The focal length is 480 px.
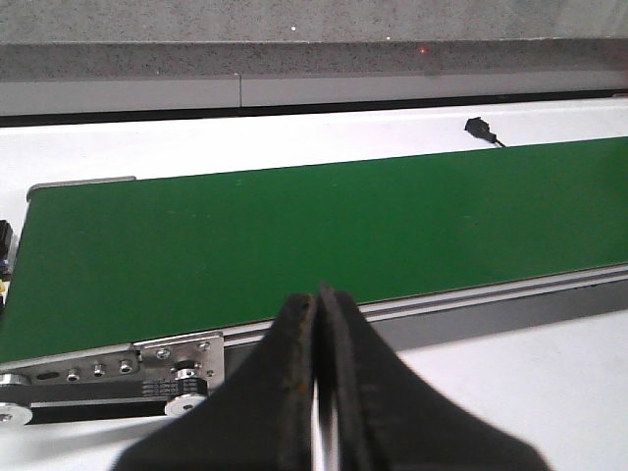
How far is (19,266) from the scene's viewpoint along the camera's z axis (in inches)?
12.66

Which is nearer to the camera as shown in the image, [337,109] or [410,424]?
[410,424]

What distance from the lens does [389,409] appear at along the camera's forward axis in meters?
0.068

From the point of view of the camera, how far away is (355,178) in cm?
41.5

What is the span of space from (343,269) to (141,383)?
0.148 m

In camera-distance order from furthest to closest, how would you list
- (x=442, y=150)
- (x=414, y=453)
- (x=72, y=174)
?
(x=442, y=150), (x=72, y=174), (x=414, y=453)

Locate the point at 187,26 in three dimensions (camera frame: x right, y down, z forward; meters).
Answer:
(-0.137, -0.202, 0.524)

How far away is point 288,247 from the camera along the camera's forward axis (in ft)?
1.157

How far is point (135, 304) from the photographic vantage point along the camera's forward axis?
307 millimetres

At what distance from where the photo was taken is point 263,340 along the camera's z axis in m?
0.094

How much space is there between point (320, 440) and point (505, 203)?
1.128 ft

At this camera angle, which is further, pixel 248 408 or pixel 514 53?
pixel 514 53

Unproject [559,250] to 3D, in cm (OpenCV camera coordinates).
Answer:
(18.8, 2.8, 37.2)

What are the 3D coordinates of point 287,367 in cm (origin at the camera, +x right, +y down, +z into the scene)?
(-0.5, 2.6, 8.2)

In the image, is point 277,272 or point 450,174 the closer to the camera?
point 277,272

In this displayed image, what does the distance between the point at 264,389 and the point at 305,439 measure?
1.1 cm

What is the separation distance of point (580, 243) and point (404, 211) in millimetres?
138

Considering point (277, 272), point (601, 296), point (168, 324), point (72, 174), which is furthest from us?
point (72, 174)

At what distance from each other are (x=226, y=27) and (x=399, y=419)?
0.532 meters

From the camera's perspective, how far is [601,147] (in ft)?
1.565

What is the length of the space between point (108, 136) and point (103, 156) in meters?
0.034

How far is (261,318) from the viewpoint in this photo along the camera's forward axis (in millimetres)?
308

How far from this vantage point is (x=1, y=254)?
379 mm
